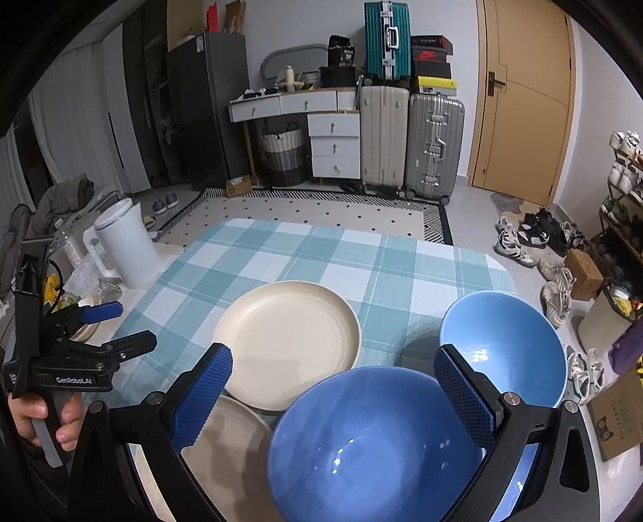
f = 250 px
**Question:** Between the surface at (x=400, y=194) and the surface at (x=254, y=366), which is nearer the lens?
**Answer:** surface at (x=254, y=366)

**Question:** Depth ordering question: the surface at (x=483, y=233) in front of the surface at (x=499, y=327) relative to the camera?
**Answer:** No

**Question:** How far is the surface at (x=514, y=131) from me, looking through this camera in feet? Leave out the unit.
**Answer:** 5.8

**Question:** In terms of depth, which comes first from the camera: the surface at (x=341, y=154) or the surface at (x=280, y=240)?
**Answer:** surface at (x=280, y=240)

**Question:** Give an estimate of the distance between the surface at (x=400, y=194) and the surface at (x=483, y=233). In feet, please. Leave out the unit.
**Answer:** 2.7

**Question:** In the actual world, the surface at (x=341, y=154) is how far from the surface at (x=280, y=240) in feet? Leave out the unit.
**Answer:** 5.8

